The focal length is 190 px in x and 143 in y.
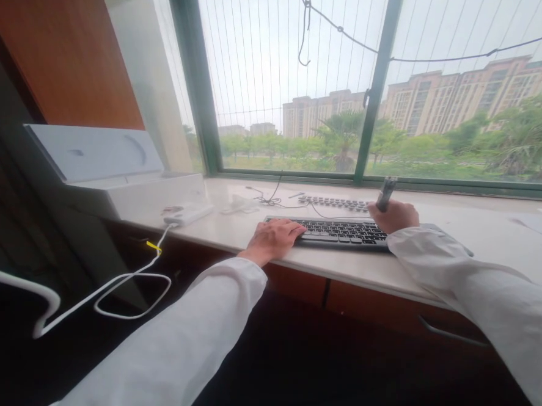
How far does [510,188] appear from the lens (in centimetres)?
68.8

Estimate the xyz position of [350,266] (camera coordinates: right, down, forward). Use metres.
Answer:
(0.141, 0.148, 0.324)

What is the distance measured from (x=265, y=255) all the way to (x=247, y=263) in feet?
0.157

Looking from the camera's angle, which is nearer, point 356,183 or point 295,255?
point 295,255

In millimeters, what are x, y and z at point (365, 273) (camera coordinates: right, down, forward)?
(158, 157, 306)

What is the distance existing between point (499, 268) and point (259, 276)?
0.325m

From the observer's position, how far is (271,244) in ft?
1.150

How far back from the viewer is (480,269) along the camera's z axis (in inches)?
9.40

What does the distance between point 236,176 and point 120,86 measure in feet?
2.477

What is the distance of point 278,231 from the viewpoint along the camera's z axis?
371 millimetres

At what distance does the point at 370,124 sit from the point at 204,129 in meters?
0.929

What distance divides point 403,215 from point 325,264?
0.192 metres

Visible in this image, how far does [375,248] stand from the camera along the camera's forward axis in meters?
0.362

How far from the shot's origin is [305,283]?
426 millimetres

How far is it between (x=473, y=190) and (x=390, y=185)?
2.365 feet

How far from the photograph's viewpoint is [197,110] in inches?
44.46

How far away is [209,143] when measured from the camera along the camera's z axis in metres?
1.242

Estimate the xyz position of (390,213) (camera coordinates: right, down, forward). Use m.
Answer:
(0.233, 0.026, 0.359)

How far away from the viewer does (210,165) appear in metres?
1.315
